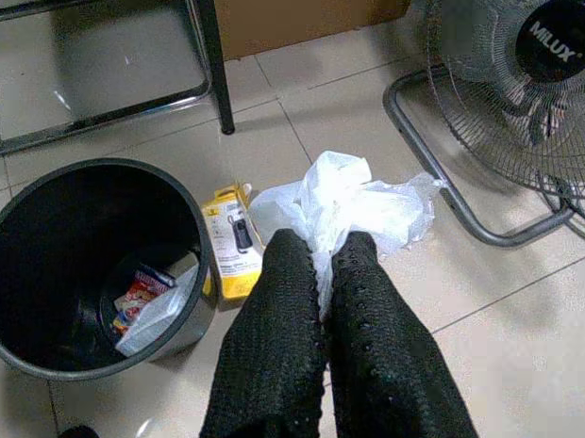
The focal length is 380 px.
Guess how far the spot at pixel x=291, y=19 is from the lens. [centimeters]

approximately 86.2 cm

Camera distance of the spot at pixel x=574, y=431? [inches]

approximately 26.3 in

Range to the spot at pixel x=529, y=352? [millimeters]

approximately 708 mm

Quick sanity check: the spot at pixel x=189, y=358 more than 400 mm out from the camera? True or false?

true

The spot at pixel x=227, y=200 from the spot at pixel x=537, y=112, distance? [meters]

approximately 0.545 m

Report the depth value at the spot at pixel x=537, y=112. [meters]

approximately 0.584 m

